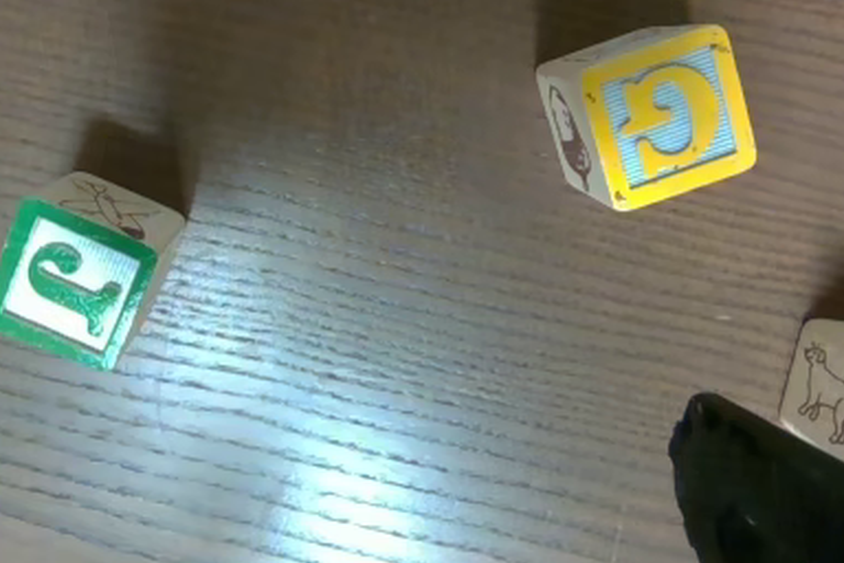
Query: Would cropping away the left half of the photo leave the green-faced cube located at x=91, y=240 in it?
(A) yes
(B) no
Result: (B)
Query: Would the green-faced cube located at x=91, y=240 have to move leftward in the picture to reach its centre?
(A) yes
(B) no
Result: (B)
